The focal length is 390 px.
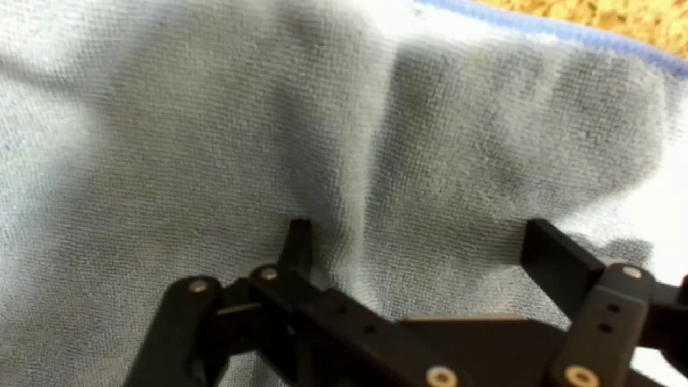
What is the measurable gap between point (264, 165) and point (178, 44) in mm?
49

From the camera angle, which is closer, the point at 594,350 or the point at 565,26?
the point at 594,350

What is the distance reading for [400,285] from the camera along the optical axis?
0.504ft

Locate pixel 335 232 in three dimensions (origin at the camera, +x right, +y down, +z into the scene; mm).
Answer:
(-4, 14, 144)

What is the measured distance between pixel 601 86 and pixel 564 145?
0.022 meters

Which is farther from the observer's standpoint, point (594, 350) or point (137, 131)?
point (137, 131)

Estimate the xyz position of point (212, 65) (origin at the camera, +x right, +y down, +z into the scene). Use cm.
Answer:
(-4.6, -4.4, 13.4)

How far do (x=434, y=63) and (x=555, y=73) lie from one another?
0.041m

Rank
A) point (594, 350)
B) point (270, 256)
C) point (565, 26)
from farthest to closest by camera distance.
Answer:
point (270, 256) > point (565, 26) > point (594, 350)

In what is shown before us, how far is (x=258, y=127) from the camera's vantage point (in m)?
0.140

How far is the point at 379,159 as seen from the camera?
0.462ft

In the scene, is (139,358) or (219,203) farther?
(219,203)

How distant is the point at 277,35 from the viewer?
0.423 ft

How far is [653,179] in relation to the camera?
0.139 metres

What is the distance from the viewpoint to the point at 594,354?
0.074 meters

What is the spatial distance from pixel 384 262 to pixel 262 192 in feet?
0.176

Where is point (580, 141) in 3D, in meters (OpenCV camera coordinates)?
(0.081, -0.018, 0.136)

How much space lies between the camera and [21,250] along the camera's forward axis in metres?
0.153

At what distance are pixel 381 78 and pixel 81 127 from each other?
10.8cm

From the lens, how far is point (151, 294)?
158 mm

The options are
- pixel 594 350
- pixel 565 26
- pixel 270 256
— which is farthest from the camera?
pixel 270 256

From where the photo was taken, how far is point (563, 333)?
0.091 meters

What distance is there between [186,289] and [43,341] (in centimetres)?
9.9
